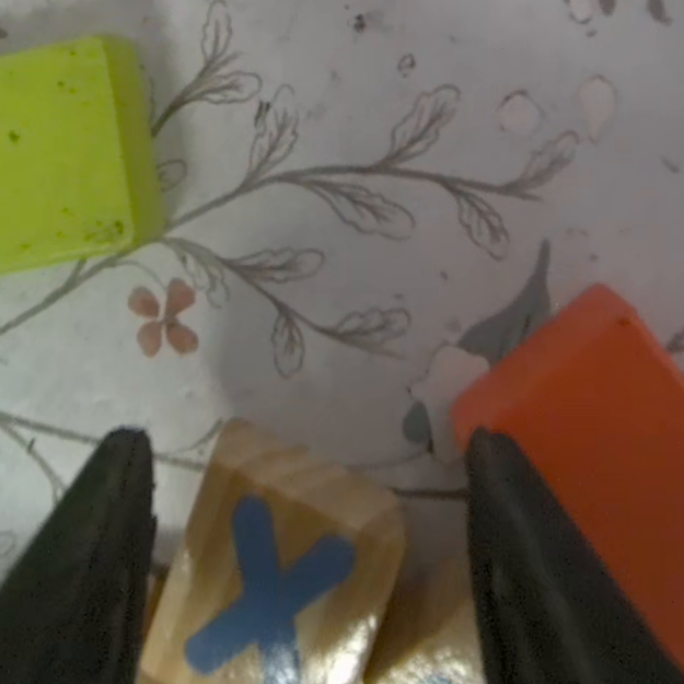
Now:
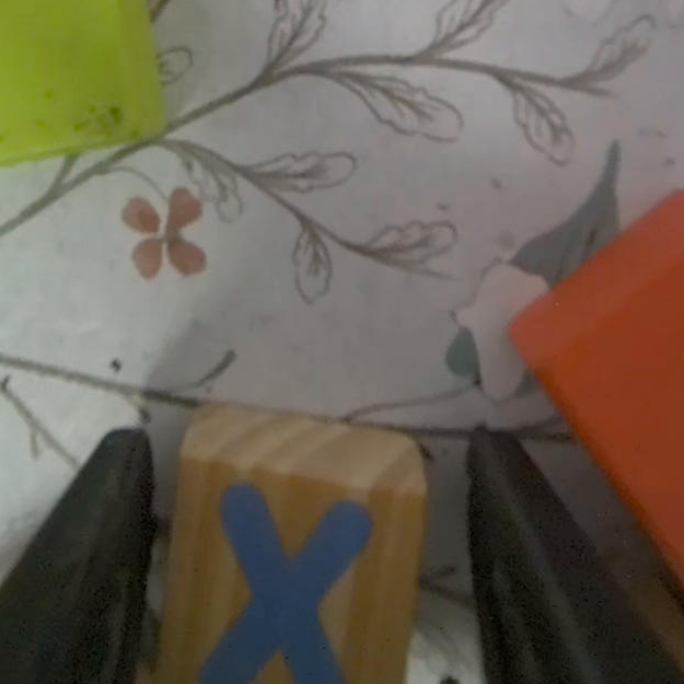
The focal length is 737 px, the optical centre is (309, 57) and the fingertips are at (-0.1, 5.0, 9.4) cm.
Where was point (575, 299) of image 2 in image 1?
[508, 377]
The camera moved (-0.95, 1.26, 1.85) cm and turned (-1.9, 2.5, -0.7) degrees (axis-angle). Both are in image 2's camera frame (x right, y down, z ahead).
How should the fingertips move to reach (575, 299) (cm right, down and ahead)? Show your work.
In image 1: (508, 377)
Lens distortion: small
Corrected for the turn = (508, 377) rotated by (1.9, -2.5, 0.7) degrees = (468, 347)
Shift in x = 468 - 575 = -107 px
Pixels from centre = 468 - 309 = 159 px
Depth = (focal length * move right - pixels from centre * move ahead) / shift = (737 * (-0.95) - 159 * 1.85) / (-107) = (-700.15 - 294.15) / (-107) = -994.3 / (-107) = 9.3 cm
Right of the camera ≈ 3.4 cm
Down from the camera ≈ 2.9 cm
From the fingertips = (right, down, depth) - fingertips = (3.4, 2.9, 9.3) - (-0.1, 5.0, 9.4) = (3.5, -2.1, -0.1) cm
Between the fingers? no
